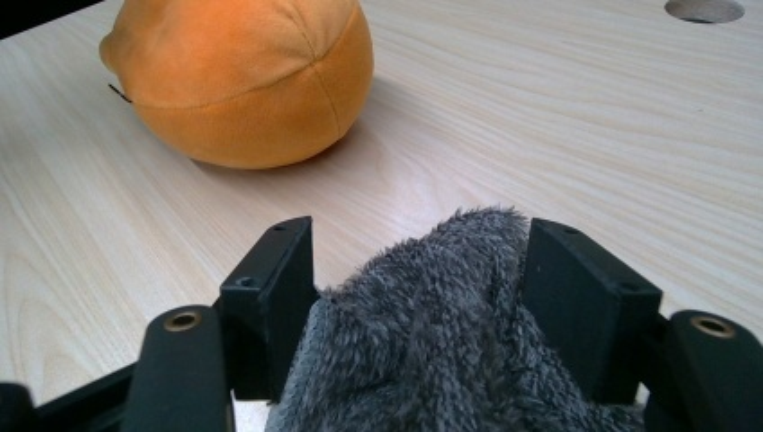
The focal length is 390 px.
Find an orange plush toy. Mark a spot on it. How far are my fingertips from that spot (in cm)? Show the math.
Where the fingertips would meet: at (412, 238), depth: about 11.2 cm
Orange plush toy: at (245, 72), depth: about 16.7 cm
Forward = object depth - fingertip depth = 16.7 - 11.2 = 5.5 cm
Right of the fingertips: about -6.7 cm
Down from the fingertips: about -6.8 cm
Distance = sqrt(forward^2 + right^2 + down^2) = sqrt(5.5^2 + (-6.7)^2 + (-6.8)^2) = 11.0 cm
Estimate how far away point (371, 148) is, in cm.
23.3
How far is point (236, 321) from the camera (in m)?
0.068
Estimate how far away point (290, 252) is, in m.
0.082
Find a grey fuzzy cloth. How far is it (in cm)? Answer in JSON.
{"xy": [425, 357], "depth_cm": 11.0}
